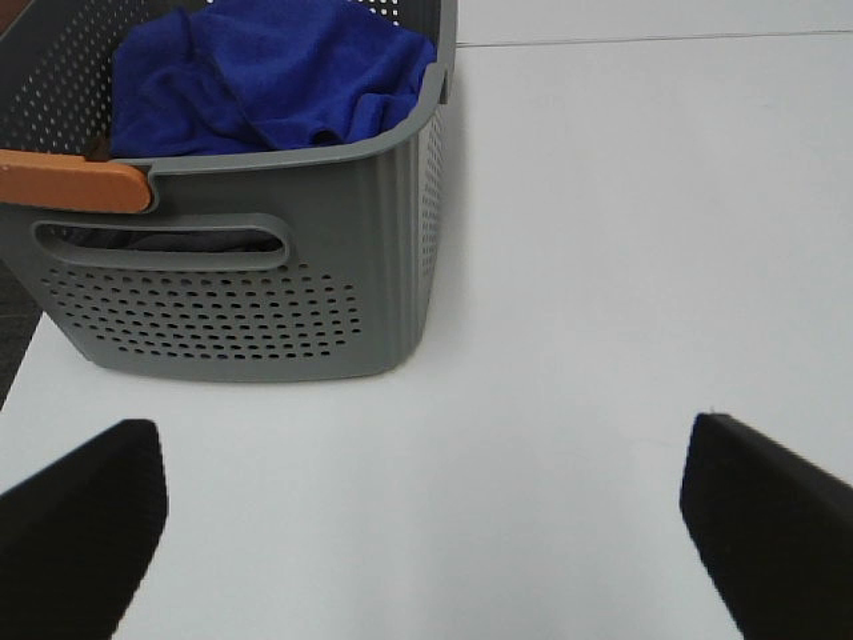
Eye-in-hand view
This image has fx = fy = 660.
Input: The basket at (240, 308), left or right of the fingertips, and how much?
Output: Left: 0.095m
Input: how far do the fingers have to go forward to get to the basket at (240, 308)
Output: 0.228m
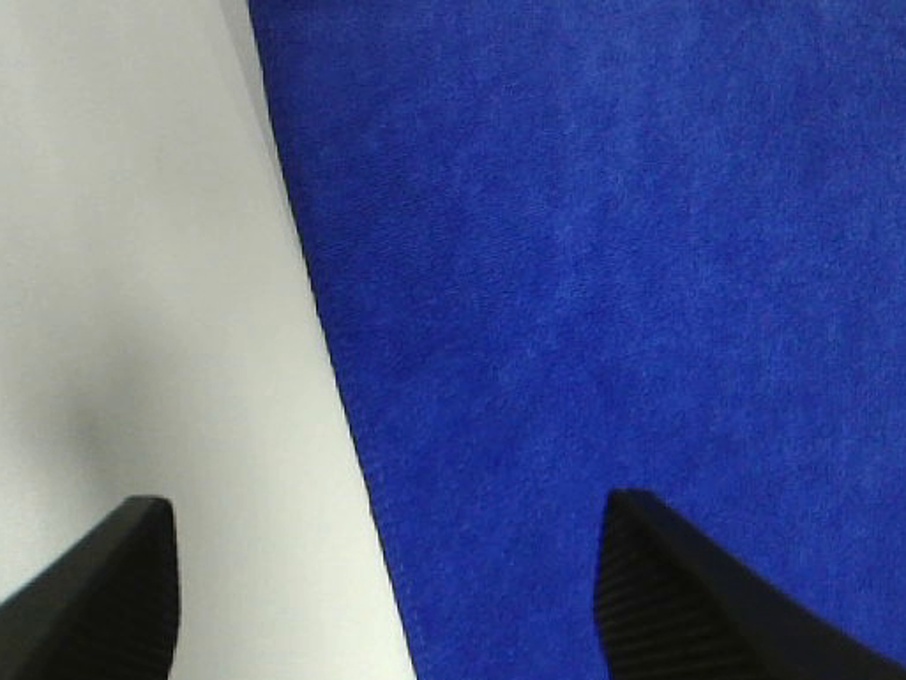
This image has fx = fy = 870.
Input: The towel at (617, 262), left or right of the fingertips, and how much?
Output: Right: 0.081m
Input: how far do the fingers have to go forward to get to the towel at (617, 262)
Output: 0.180m
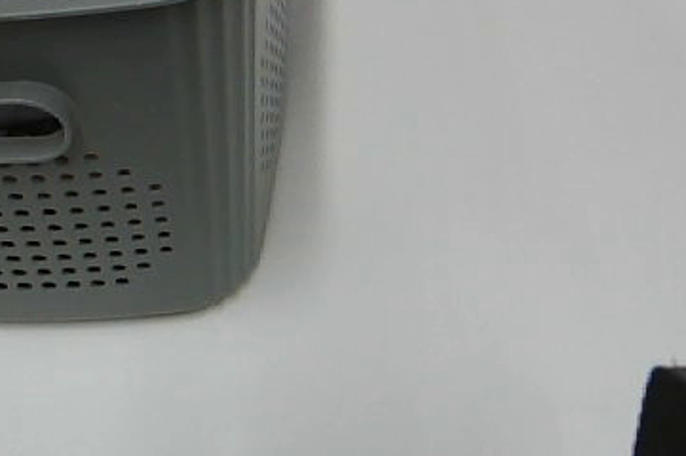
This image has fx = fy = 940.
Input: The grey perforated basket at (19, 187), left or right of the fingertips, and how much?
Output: Left: 0.085m
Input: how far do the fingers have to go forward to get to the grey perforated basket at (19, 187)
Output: 0.217m
